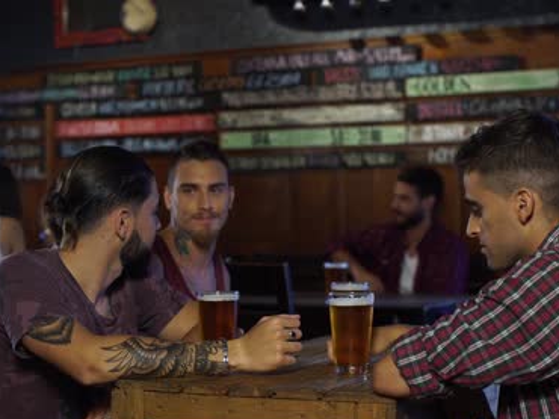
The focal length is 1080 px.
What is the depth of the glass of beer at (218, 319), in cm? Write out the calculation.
Endpoints: (218, 291), (218, 340)
Real size ≈ 10.8 cm
Apparent size = 340 − 291 = 49 px
Distance = focal length × real size ÷ apparent size = 1080 × 10.8 ÷ 49 = 238.0 cm
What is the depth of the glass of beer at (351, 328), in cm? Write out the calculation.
Endpoints: (350, 282), (350, 374)
Real size ≈ 18.6 cm
Apparent size = 374 − 282 = 92 px
Distance = focal length × real size ÷ apparent size = 1080 × 18.6 ÷ 92 = 218.3 cm
